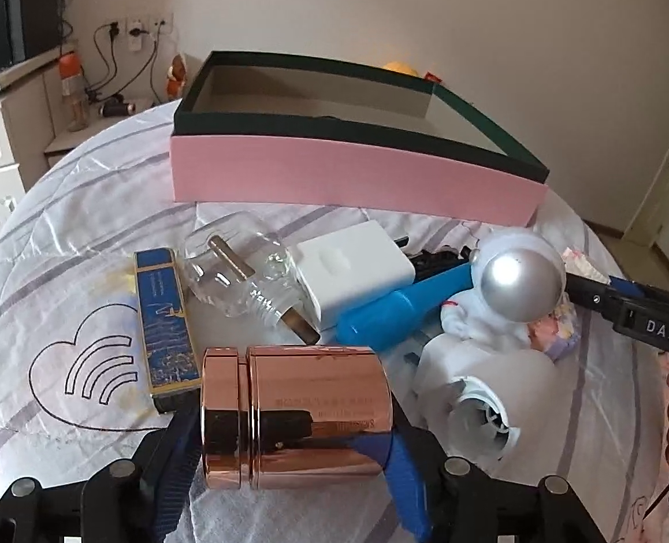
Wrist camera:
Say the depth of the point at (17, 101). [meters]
Roughly 0.57 m.
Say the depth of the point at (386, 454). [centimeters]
9 cm or so.
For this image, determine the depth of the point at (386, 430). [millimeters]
Maybe 88 mm.
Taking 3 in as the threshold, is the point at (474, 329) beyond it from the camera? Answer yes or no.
yes
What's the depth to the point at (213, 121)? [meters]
0.18 m or so.
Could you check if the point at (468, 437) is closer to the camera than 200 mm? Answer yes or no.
yes
